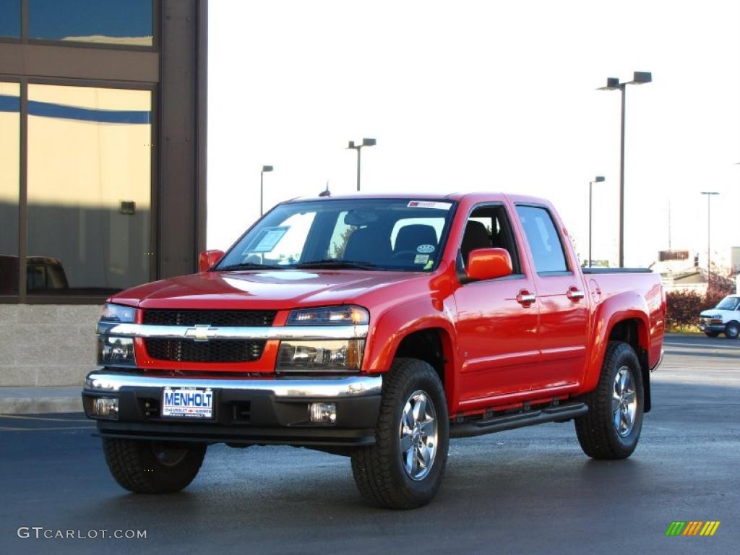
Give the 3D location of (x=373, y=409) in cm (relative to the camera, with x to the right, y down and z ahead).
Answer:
(2, 71, 727)

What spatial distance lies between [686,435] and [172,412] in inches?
243

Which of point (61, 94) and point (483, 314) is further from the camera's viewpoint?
point (61, 94)

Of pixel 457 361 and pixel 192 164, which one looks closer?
pixel 457 361

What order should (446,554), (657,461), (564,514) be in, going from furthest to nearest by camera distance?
(657,461) > (564,514) > (446,554)

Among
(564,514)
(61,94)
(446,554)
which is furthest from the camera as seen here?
(61,94)

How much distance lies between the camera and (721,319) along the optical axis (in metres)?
51.5

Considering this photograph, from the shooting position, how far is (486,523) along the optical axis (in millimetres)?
7285

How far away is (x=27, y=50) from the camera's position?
17.1 meters

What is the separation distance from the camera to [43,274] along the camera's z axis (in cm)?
1717

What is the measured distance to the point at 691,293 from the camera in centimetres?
6325

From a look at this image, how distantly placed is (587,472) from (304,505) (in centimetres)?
256

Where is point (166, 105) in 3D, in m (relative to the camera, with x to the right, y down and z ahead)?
(-2.67, -2.26, 17.69)

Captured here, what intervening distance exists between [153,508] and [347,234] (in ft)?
7.30

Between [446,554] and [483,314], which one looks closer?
[446,554]

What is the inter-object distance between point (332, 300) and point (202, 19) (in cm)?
1114

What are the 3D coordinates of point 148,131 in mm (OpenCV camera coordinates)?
(-2922, -1931, 17781)

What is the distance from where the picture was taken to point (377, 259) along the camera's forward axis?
8.51m

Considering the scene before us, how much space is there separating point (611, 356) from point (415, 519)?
345cm

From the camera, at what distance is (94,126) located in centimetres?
1753

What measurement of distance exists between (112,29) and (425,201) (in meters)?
9.72

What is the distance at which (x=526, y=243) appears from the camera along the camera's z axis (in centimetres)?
949

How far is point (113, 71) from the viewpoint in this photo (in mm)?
17406
